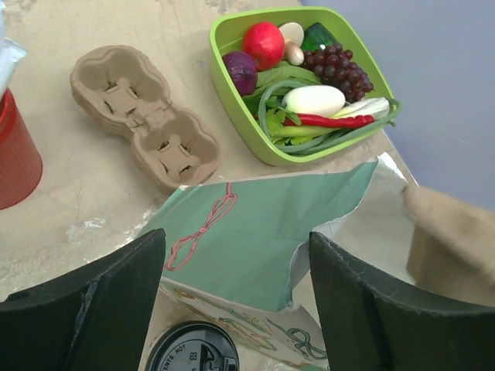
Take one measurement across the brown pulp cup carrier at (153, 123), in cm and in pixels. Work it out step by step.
True size ~ 21.5 cm
Opposite edges: (87, 54), (206, 178)
Size in the image = sqrt((206 - 87)**2 + (178 - 54)**2) = 172 px
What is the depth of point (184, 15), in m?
0.55
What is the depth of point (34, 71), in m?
0.41
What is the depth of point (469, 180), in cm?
65.4
